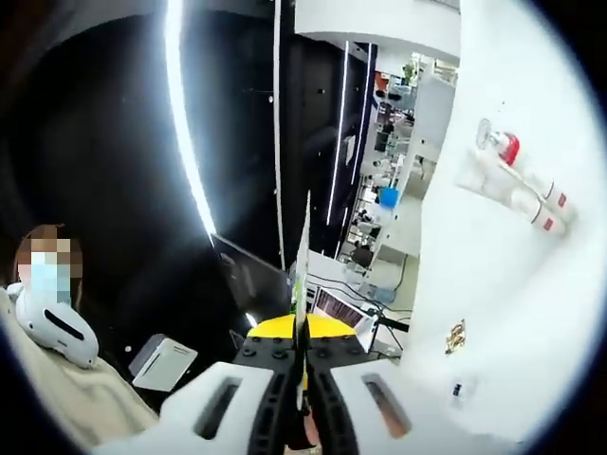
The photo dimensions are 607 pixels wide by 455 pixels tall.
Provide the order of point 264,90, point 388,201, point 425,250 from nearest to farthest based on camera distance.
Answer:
point 425,250, point 264,90, point 388,201

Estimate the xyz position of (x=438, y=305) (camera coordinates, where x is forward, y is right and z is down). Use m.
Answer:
(0.425, 0.378, 0.219)

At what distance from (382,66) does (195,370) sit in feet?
27.69

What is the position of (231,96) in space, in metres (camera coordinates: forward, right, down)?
(1.839, -0.805, -1.504)

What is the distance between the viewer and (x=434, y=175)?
2.985 ft

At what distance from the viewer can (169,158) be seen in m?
1.54

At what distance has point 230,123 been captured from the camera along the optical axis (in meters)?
2.02

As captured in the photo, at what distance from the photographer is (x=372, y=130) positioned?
4830mm

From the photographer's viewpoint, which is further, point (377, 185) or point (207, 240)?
point (377, 185)

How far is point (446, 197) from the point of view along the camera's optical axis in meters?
0.65

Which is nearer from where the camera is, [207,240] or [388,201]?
[207,240]

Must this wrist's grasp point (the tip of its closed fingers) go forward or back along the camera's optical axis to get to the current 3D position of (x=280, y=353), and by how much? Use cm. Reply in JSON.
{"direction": "back", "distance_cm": 6.1}

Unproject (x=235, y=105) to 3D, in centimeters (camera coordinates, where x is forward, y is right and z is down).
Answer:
(195.2, -78.0, -143.0)

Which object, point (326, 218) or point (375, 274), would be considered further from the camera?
point (326, 218)

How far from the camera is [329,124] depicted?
4.04 metres

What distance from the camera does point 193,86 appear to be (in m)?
1.41

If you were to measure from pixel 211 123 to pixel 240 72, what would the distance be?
74.4 cm

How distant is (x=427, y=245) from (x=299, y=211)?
378.3 centimetres

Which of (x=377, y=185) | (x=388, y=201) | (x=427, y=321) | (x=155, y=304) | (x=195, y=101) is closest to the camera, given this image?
(x=427, y=321)

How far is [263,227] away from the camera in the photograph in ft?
11.29

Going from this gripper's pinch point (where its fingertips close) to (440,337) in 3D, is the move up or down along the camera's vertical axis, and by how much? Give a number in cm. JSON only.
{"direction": "down", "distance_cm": 20.9}

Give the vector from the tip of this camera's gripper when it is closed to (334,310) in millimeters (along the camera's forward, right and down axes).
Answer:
(607, 117, 277)

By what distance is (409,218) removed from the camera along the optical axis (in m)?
2.51

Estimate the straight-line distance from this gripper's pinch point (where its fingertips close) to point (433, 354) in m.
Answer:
0.43

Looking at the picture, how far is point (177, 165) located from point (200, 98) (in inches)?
29.21

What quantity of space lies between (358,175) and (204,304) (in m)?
5.05

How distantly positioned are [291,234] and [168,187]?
10.731 ft
